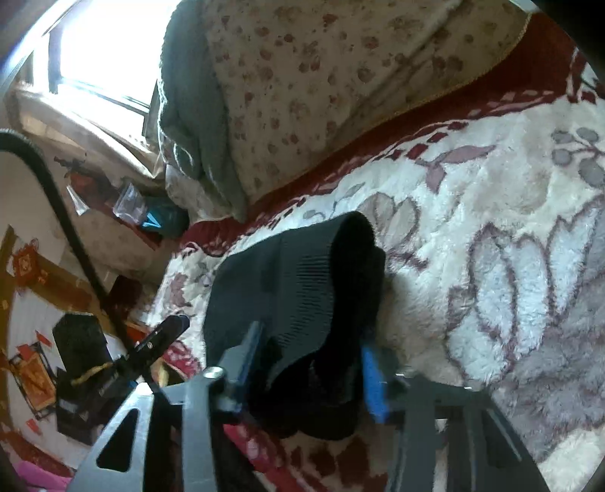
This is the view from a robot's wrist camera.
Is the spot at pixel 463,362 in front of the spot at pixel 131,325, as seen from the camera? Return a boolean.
True
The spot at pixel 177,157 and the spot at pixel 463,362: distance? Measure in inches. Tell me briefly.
Looks like 31.5 in.
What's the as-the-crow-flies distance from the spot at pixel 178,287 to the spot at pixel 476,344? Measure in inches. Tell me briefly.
About 30.0 in.
